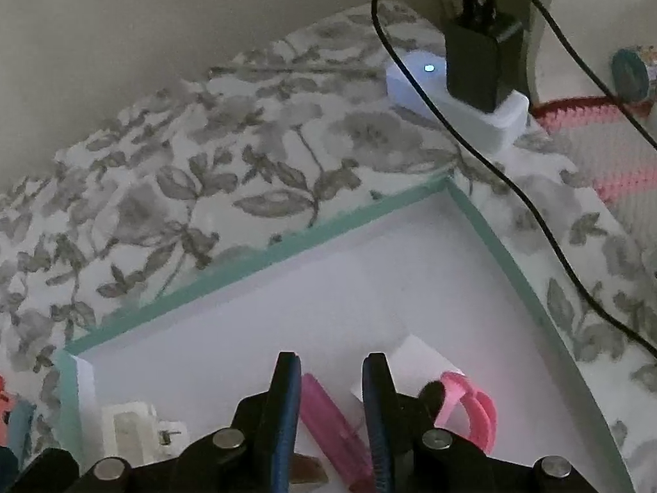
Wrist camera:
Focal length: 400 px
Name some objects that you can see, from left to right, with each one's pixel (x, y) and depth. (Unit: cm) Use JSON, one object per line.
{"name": "white plastic part", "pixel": [133, 432], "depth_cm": 19.4}
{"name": "pink scissors", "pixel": [480, 410], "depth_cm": 15.8}
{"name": "white plastic part", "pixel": [490, 132], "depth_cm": 25.4}

